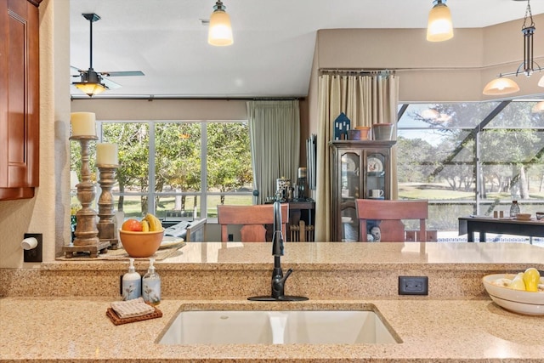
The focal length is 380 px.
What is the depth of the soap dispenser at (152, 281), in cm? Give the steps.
Endpoints: (151, 257), (151, 304)
True size ~ 15.5 cm
Size in pixels = 304 - 257 = 47 px
Distance from the camera = focal length * true size / size in pixels = 380 * 15.5 / 47 = 125.3 cm
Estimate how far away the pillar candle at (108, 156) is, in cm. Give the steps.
Endpoints: (107, 142), (107, 167)
True size ~ 10.2 cm
Size in pixels = 167 - 142 = 25 px
Distance from the camera = focal length * true size / size in pixels = 380 * 10.2 / 25 = 155.0 cm
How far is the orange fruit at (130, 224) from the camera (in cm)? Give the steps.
Endpoints: (121, 225), (142, 226)
True size ~ 7.5 cm
Size in pixels = sqrt((142 - 121)**2 + (226 - 225)**2) = 21 px
Distance from the camera = focal length * true size / size in pixels = 380 * 7.5 / 21 = 135.7 cm
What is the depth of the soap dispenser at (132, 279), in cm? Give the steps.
Endpoints: (131, 258), (131, 300)
True size ~ 14.0 cm
Size in pixels = 300 - 258 = 42 px
Distance from the camera = focal length * true size / size in pixels = 380 * 14.0 / 42 = 126.7 cm
